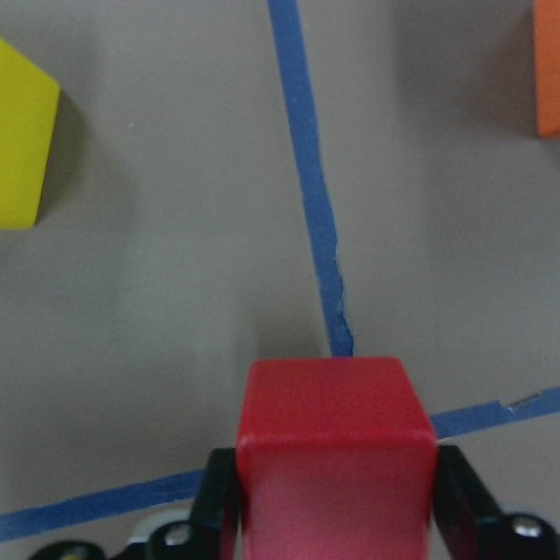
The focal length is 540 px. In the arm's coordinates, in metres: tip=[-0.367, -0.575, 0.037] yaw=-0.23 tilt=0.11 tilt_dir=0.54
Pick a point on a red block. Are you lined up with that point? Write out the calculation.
Red block: at (336, 455)
Where the gripper would land: (333, 476)
Offset right in the image ≈ -0.003 m
Offset up in the image ≈ 0.016 m
Image right, in the arm's axes = (cos(yaw), sin(yaw)) = (cos(-0.23), sin(-0.23)) = (0.974, -0.228)
Image up, in the arm's axes = (-sin(yaw), cos(yaw)) = (0.228, 0.974)
Move = offset right × image right + offset up × image up = -0.003 × (0.974, -0.228) + 0.016 × (0.228, 0.974) = (0.001, 0.016) m
Target = tip + move = (-0.367, -0.575) + (0.001, 0.016) = (-0.366, -0.559) m
Length of the move = √(0.001² + 0.016²) = 0.016 m
Lined up (within 0.02 m)? 0.016 < 0.02, so yes
